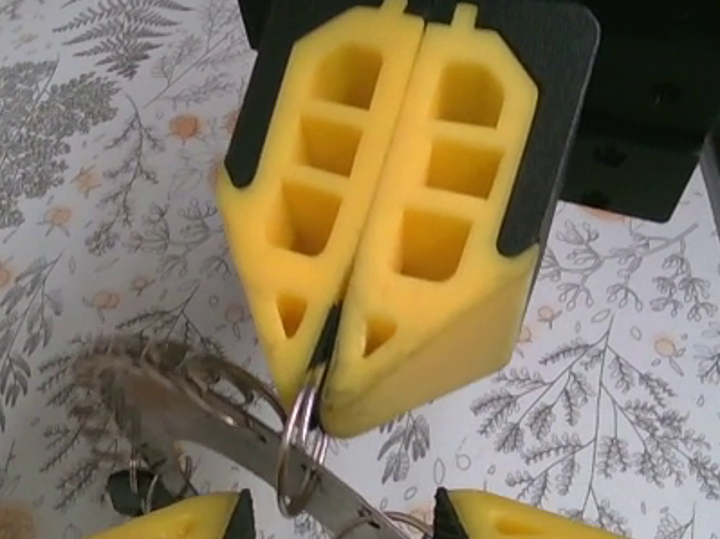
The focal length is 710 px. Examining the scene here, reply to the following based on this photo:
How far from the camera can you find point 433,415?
1.014 feet

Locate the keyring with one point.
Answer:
[208,413]

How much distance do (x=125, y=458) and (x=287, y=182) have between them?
23.3 cm

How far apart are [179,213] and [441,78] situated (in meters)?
0.297

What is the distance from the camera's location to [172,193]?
1.287 ft

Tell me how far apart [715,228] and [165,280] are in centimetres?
28.5

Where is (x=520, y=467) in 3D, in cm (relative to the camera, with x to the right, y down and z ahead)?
(6.6, 8.2, 29.4)

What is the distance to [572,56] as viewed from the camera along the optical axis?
103 millimetres

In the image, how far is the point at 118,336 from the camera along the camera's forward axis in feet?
1.105

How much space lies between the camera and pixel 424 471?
0.967 feet

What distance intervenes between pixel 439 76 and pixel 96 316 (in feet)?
0.927

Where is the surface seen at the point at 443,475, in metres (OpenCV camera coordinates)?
(0.034, 0.085, 0.293)

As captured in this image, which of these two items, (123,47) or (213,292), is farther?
(123,47)

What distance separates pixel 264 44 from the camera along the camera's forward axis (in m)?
0.114

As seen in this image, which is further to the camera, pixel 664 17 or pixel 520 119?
pixel 664 17

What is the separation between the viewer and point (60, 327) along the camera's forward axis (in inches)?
13.41

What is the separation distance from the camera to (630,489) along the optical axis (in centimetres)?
28.9

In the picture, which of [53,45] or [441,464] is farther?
[53,45]
